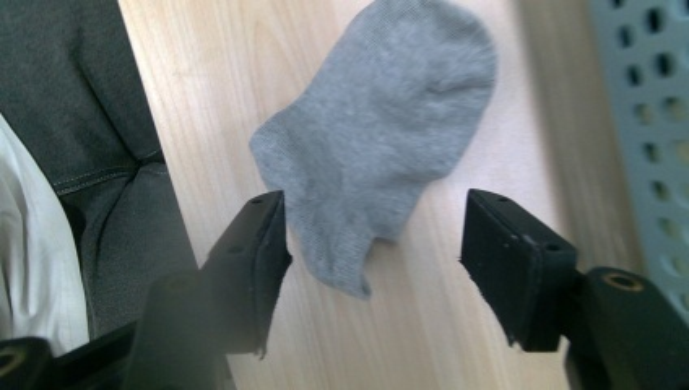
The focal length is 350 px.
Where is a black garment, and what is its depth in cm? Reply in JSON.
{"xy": [72, 98], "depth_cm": 27.5}
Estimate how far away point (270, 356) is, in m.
0.191
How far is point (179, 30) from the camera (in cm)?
18.1
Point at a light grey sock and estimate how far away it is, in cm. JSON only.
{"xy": [369, 137], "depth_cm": 17.0}
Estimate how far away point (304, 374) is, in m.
0.189
